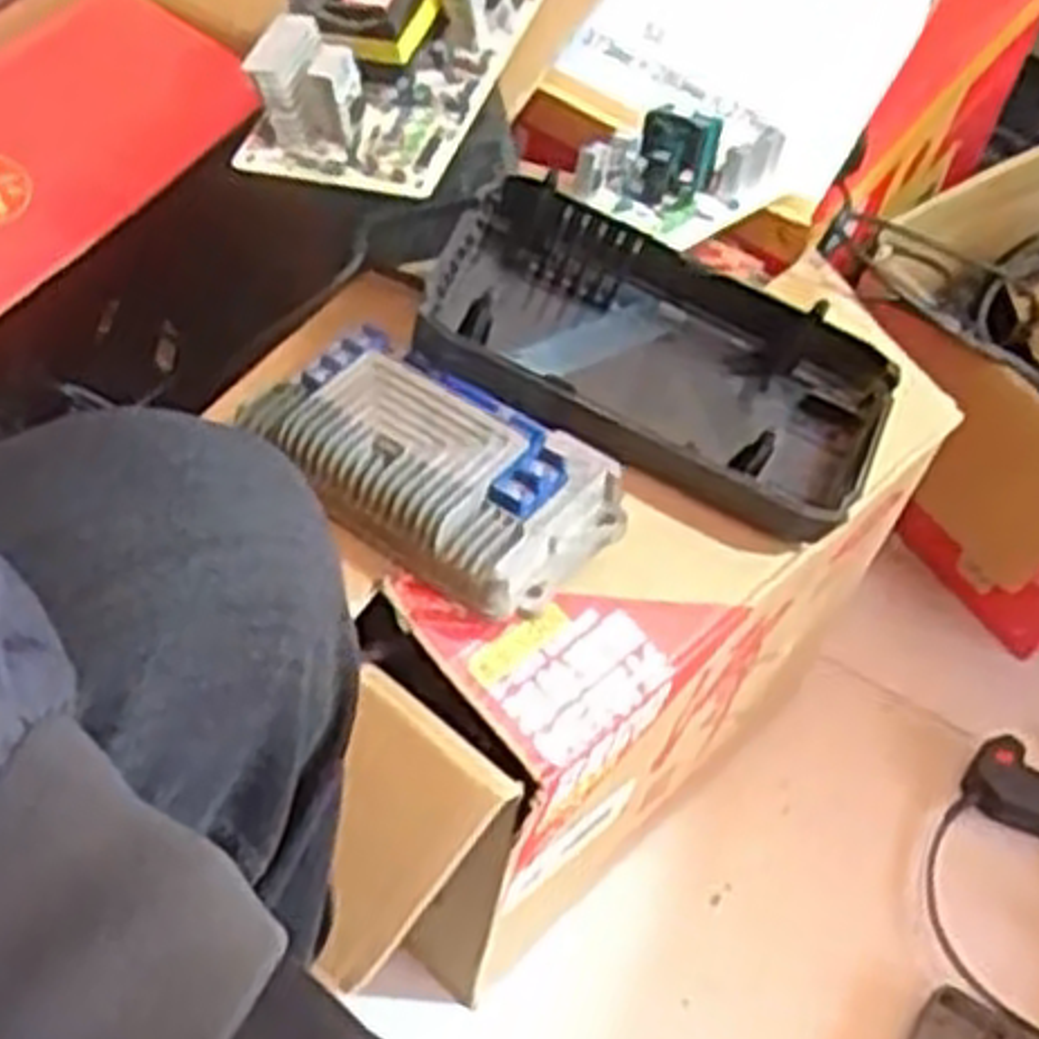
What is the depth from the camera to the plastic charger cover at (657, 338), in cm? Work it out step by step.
Edge pixels: (442, 252), (872, 464)
Real size across the view ≈ 23.3 cm
Size in pixels = √((872 − 442)² + (464 − 252)²) = 479 px
Focal length ≈ 1470 px
Distance from the camera = focal length × real size ÷ size in pixels = 1470 × 23.3 ÷ 479 = 71.5 cm
